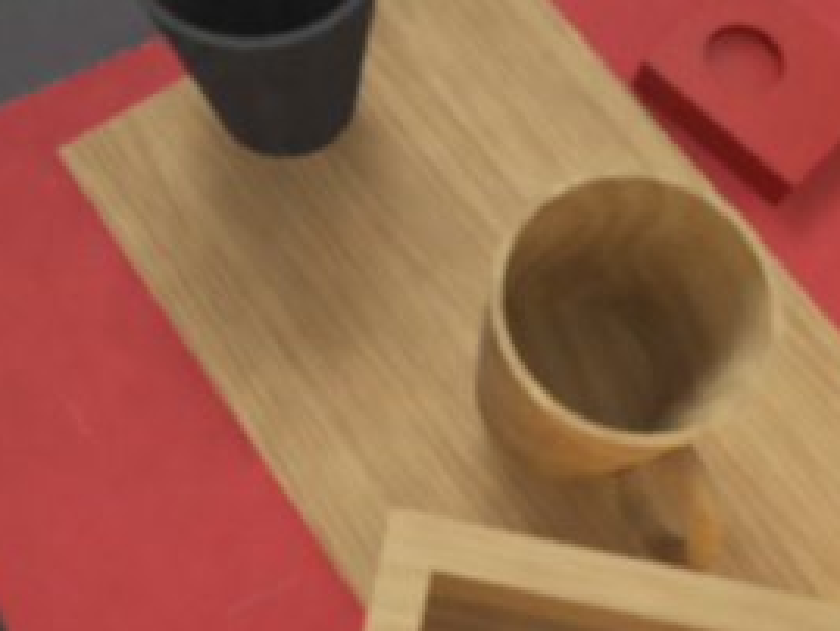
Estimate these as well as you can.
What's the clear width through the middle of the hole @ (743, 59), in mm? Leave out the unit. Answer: 34
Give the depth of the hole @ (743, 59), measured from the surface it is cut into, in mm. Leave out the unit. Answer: 7
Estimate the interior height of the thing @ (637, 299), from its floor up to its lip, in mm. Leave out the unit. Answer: 93
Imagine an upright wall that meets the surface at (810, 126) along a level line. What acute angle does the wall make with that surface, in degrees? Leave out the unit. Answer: 90
